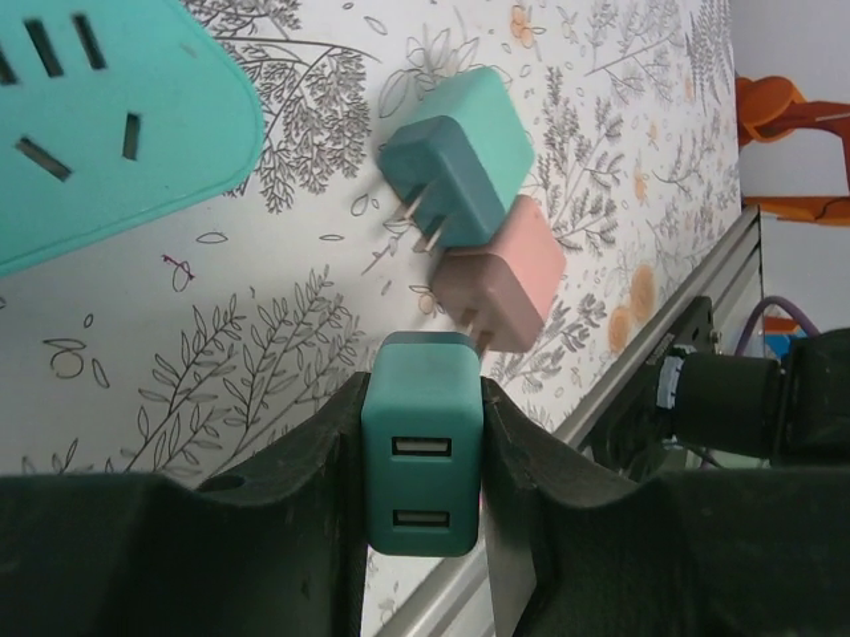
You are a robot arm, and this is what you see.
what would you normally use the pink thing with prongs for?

plugging into a socket

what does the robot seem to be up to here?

it seems to be handling toy-like plug and socket pieces, maybe to fit them together.

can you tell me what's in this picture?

a black gripper is holding a teal block with two slots over a surface with a leafy print, where a teal plug, a pink plug and a bigger teal piece with slots are lying.

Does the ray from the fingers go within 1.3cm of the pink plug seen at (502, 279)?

No.

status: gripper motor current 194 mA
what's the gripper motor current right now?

the gripper motor current is 194 mA.

